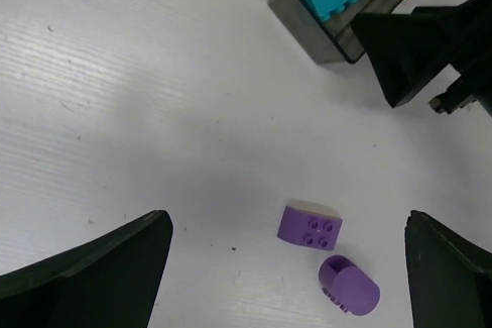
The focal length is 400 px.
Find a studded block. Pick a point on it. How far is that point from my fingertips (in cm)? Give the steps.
Where the fingertips would meet: pixel (275, 221), depth ≈ 14.9 cm
Studded block: pixel (310, 227), depth ≈ 37.2 cm
Forward = object depth - fingertip depth = 37.2 - 14.9 = 22.3 cm
Right of the fingertips ≈ 2.3 cm
Down from the fingertips ≈ 3.0 cm
Straight-line distance = √(forward² + right² + down²) = √(22.3² + 2.3² + 3.0²) = 22.6 cm
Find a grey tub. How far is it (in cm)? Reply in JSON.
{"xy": [317, 27], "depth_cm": 30.5}
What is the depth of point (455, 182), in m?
0.455
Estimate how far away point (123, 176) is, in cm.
32.3
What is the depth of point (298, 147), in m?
0.375
